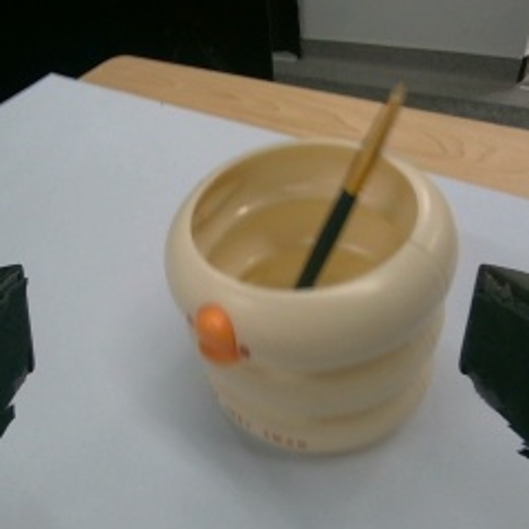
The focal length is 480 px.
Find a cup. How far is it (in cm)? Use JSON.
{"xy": [316, 353], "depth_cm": 14.6}
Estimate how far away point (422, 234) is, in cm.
14.8
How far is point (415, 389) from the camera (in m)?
0.188
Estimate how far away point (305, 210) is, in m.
0.217
